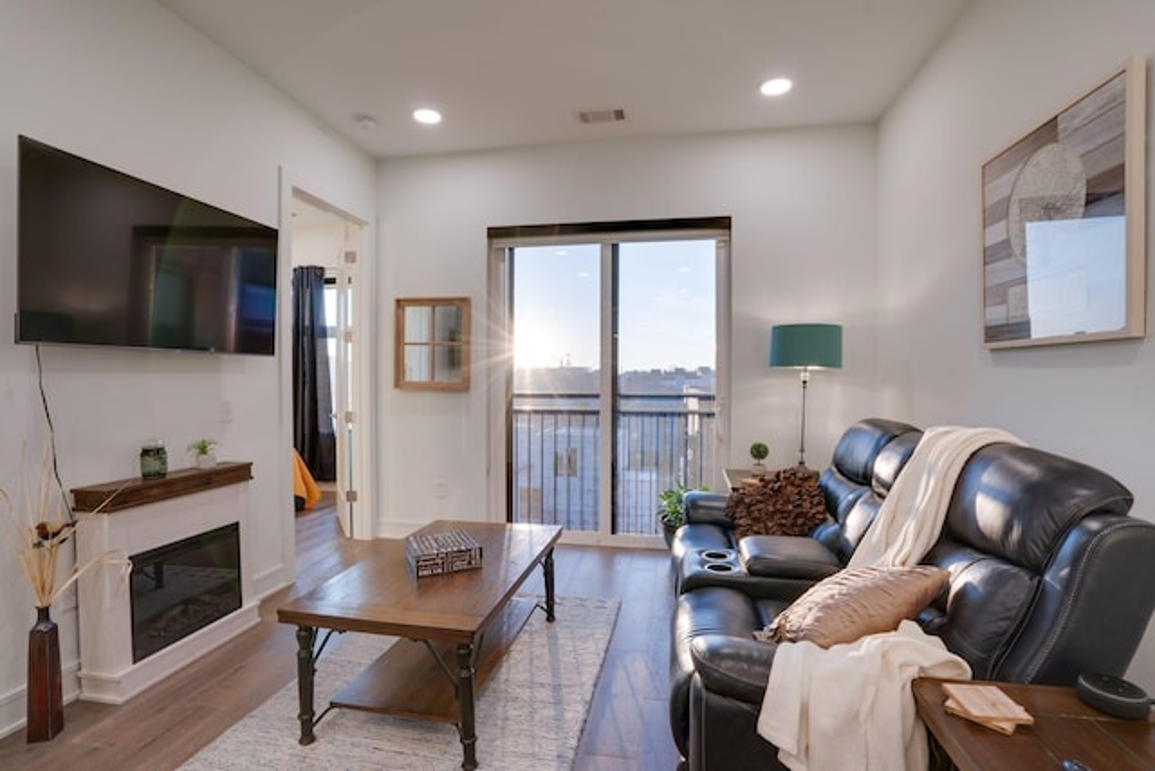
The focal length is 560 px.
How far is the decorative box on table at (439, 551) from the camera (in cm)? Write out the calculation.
Edge pixels: (406, 557), (482, 548)
Physical size ≈ 30.4 cm
Size in pixels = √((482 − 406)² + (557 − 548)²) = 77 px
Depth = focal length × physical size / size in pixels = 560 × 30.4 / 77 = 221.1 cm
